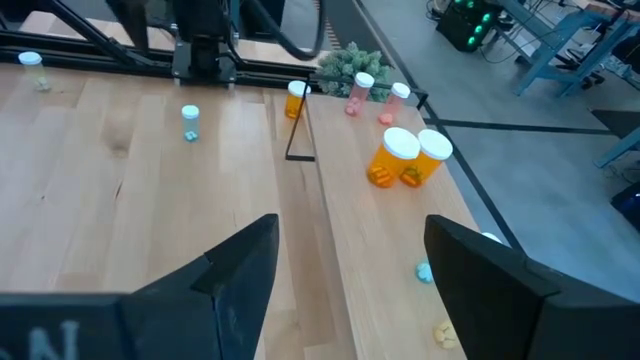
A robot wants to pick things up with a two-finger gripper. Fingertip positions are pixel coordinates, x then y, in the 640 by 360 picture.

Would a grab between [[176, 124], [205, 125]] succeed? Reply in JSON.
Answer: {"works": true}

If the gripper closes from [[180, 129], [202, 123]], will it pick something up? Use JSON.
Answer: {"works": true}

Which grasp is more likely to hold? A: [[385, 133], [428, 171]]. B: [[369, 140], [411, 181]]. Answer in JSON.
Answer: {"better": "B", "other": "slips"}

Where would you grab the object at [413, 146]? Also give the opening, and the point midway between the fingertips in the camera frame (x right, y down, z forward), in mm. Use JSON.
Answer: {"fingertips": [[379, 140], [405, 177]], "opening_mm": 63, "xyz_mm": [89, -24, 397]}

